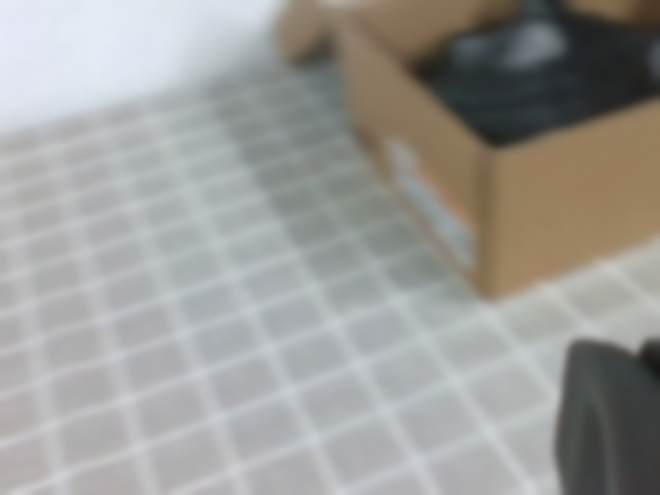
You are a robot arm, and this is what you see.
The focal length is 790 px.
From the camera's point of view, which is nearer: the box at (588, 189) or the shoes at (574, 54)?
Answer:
The box
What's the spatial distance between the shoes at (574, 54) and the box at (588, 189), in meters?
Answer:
0.159 m
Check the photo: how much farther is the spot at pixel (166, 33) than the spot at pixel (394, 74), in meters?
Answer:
0.212 m
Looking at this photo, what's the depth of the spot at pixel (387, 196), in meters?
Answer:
0.638 m
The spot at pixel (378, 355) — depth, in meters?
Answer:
0.519 m
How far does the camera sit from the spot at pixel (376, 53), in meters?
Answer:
0.574 m
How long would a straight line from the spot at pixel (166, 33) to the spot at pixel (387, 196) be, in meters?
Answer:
0.292 m
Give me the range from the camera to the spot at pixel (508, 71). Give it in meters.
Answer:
0.565 m
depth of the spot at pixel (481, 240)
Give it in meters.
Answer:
0.517 m
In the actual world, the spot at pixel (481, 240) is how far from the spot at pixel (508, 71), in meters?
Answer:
0.133 m
